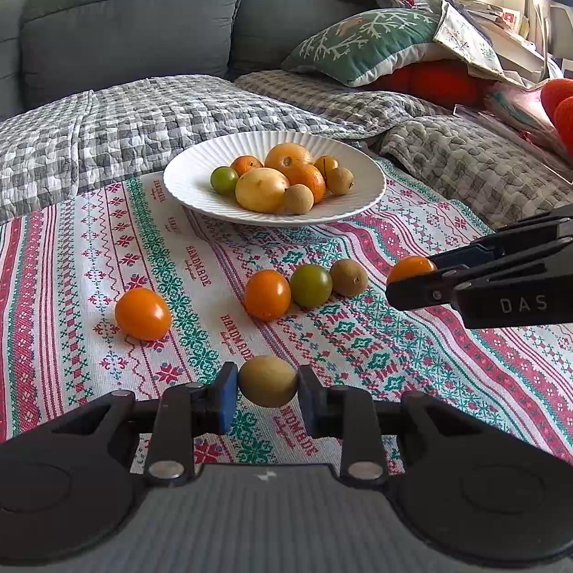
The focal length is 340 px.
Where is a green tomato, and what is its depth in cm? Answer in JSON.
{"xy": [310, 283], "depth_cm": 22.6}
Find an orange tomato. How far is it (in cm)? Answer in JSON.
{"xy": [142, 312], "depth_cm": 19.9}
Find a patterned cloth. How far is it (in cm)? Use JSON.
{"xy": [18, 340], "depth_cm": 19.4}
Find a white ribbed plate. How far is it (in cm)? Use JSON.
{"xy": [187, 173], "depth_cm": 31.6}
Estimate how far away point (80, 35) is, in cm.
55.1
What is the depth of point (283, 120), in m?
0.413
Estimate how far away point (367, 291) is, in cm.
24.7
